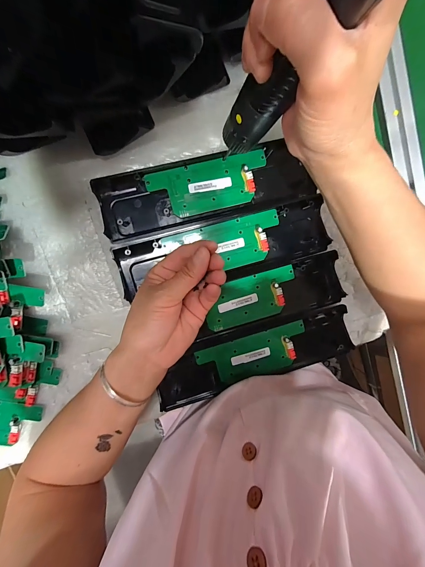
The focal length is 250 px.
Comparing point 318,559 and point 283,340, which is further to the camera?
point 283,340

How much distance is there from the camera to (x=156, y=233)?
0.287 metres

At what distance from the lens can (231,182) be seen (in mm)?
286

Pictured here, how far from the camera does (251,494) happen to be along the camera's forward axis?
0.167 metres

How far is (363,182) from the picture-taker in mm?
167

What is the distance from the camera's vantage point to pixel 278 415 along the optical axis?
0.207 meters

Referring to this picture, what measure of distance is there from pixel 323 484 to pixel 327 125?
20.5 cm

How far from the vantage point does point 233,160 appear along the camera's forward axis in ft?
0.930

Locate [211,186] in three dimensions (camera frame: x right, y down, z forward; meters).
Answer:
(0.000, -0.110, 0.285)

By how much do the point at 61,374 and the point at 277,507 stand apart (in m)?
0.268

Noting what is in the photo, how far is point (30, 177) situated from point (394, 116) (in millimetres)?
444

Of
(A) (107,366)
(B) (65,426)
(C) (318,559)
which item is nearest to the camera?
(C) (318,559)

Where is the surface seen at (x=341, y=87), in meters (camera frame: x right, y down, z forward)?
(0.060, -0.090, 0.113)

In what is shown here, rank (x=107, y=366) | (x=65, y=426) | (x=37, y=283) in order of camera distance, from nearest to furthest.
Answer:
(x=107, y=366) < (x=65, y=426) < (x=37, y=283)

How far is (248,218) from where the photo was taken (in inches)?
11.58

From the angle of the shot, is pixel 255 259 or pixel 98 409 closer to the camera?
pixel 98 409

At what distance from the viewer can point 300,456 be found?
167 mm

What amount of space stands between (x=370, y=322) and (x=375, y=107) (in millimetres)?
279

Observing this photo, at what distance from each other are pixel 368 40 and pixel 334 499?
239 mm

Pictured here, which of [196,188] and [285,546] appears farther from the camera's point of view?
[196,188]

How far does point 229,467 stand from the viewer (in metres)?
0.185

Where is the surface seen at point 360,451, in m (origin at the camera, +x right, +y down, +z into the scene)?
(0.103, 0.116, 0.176)

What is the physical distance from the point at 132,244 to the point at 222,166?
5.29 inches
